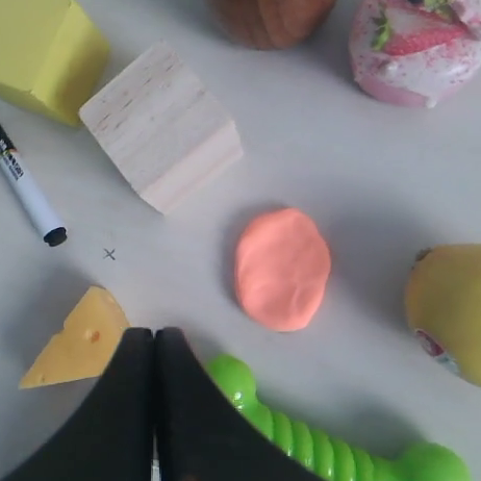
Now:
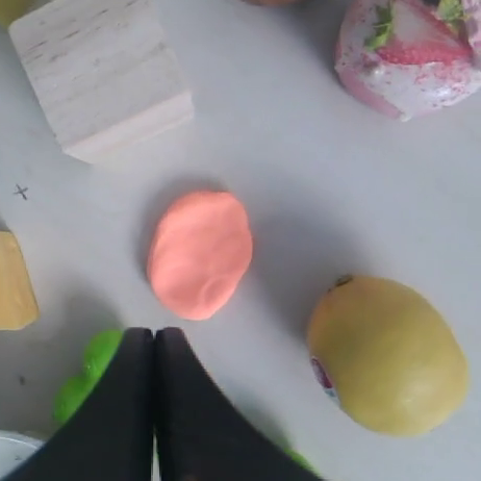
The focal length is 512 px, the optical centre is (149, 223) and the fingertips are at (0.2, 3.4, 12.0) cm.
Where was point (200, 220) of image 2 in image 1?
[273, 238]
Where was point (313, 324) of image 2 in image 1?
[408, 299]
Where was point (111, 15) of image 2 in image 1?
[156, 81]
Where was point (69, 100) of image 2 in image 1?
[136, 153]
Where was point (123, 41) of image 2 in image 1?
[169, 97]
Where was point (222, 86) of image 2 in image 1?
[261, 123]
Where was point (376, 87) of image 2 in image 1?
[395, 82]
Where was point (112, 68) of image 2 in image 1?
[166, 119]
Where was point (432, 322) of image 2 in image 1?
out of view
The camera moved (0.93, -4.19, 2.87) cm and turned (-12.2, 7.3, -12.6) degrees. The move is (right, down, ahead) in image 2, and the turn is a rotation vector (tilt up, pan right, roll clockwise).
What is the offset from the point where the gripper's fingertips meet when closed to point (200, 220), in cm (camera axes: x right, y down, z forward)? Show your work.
In image 1: (273, 238)
Lens distortion: small
With the camera's turn undone = (273, 238) rotated by (12.2, -7.3, 12.6) degrees = (213, 149)
Shift in y = 149 - 220 = -71 px
Pixels from centre = 149 - 223 = -74 px
Depth = (focal length × move down - pixels from centre × move ahead) / shift = (512 × (-4.19) - (-74) × 2.87) / (-71) = (-2145.28 - (-212.38)) / (-71) = -1932.9 / (-71) = 27.2 cm
Right of the camera = (x - centre x) × depth / focal length = (200 - 149) × 27.2 / 512 = 2.7 cm
Down from the camera = (y - centre y) × depth / focal length = (220 - 223) × 27.2 / 512 = -0.2 cm
Offset = (right, down, depth) - fingertips = (2.7, -0.2, 27.2) - (0.2, 3.4, 12.0) = (2.5, -3.6, 15.2) cm
Between the fingers? no
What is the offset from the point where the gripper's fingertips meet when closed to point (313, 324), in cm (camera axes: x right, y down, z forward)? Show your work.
In image 1: (408, 299)
Lens distortion: small
With the camera's turn undone = (408, 299) rotated by (12.2, -7.3, 12.6) degrees = (318, 233)
Shift in y = 233 - 324 = -91 px
Pixels from centre = 233 - 223 = 10 px
Depth = (focal length × move down - pixels from centre × move ahead) / shift = (512 × (-4.19) - 10 × 2.87) / (-91) = (-2145.28 - 28.7) / (-91) = -2173.98 / (-91) = 23.9 cm
Right of the camera = (x - centre x) × depth / focal length = (313 - 149) × 23.9 / 512 = 7.7 cm
Down from the camera = (y - centre y) × depth / focal length = (324 - 223) × 23.9 / 512 = 4.7 cm
Offset = (right, down, depth) - fingertips = (7.7, 4.7, 23.9) - (0.2, 3.4, 12.0) = (7.5, 1.3, 11.9) cm
Between the fingers? no
